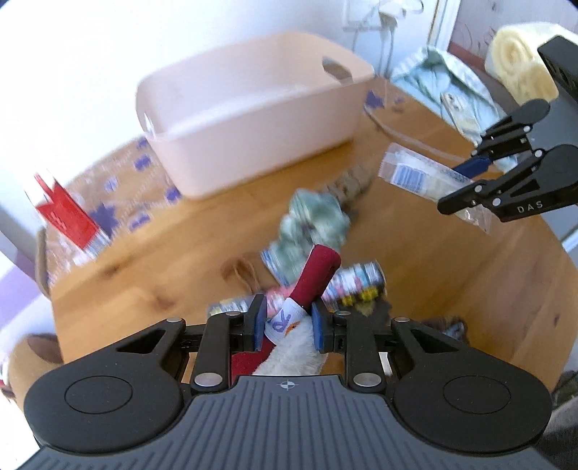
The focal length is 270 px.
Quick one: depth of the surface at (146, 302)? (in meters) 0.266
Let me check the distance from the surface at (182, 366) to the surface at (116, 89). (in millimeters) 434
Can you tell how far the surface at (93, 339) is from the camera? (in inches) 9.5
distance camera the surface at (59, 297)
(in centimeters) 26.5
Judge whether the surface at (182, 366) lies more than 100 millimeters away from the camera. No.
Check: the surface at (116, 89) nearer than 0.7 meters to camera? Yes.
